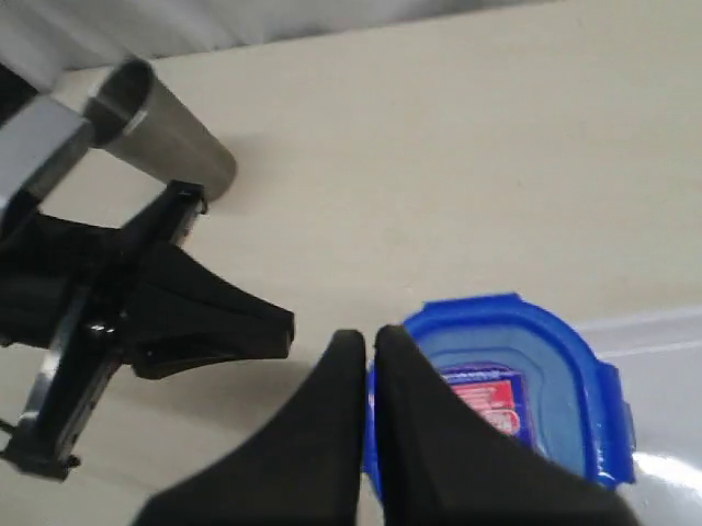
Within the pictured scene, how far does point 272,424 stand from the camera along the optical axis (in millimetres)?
76

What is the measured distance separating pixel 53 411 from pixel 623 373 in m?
0.299

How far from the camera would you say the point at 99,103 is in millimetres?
496

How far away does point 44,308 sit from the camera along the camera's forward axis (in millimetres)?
215

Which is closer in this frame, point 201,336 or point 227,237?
point 201,336

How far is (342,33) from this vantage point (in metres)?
0.568

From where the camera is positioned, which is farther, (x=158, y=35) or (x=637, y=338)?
(x=158, y=35)

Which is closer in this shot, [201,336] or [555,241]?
[201,336]

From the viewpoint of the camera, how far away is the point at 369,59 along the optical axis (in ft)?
1.746

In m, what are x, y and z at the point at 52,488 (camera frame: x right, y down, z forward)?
(-0.267, 0.221, 0.488)

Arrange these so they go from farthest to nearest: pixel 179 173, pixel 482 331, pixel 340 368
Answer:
1. pixel 179 173
2. pixel 482 331
3. pixel 340 368

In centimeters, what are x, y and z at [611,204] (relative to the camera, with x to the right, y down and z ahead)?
(17.7, -2.6, 36.8)

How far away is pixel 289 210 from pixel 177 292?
0.279 metres

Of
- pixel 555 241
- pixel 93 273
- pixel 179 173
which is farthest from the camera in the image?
pixel 179 173

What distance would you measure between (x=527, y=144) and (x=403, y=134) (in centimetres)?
10.9

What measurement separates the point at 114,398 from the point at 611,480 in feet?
1.492

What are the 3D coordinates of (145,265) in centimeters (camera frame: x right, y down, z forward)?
(-8.7, 1.0, 23.1)

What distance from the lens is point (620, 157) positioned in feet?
1.241

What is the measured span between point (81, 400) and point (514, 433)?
155mm

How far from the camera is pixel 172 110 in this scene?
476 mm

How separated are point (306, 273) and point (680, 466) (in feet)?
0.948

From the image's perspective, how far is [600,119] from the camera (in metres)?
0.396

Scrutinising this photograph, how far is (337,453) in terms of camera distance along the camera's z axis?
0.222 ft
